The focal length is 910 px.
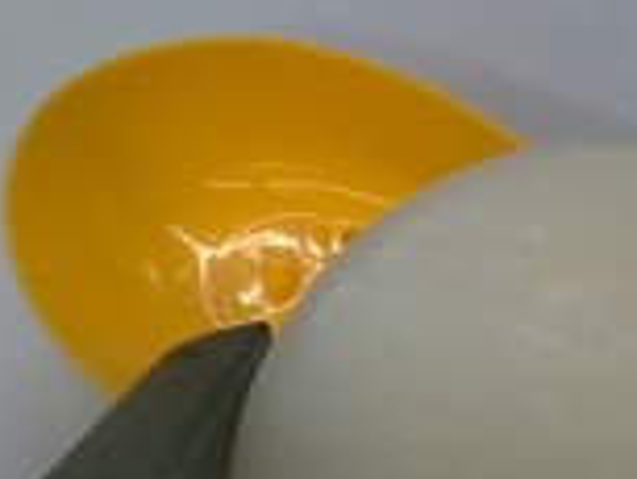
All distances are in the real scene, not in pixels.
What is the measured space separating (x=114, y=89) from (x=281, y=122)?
0.107 ft

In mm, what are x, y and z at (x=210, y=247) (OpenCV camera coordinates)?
(-21, 2, 195)

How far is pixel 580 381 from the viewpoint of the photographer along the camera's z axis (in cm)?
6.9

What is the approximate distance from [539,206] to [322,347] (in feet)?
0.07

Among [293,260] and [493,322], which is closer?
[493,322]

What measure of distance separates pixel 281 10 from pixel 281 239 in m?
0.09

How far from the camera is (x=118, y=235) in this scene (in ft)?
0.63

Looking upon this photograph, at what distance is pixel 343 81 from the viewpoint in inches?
7.22

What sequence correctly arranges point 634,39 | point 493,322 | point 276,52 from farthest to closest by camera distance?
point 634,39 > point 276,52 > point 493,322

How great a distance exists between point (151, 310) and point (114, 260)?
12mm

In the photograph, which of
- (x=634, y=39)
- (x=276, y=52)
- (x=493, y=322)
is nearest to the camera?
(x=493, y=322)

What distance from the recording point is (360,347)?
3.05 inches

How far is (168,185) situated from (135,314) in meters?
0.03

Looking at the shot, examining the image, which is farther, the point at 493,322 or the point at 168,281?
the point at 168,281

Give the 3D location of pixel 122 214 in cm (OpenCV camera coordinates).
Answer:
(-3.8, -0.4, 19.3)

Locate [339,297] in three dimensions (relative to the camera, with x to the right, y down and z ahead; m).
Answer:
(0.002, 0.005, 0.081)

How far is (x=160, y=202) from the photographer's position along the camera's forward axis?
0.20 meters

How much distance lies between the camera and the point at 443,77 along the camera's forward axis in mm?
231

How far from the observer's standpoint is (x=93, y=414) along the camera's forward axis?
0.732 ft

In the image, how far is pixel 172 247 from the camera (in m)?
0.20

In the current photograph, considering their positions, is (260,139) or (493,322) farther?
(260,139)

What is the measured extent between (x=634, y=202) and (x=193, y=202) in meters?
0.13

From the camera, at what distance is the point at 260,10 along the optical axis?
0.26 m
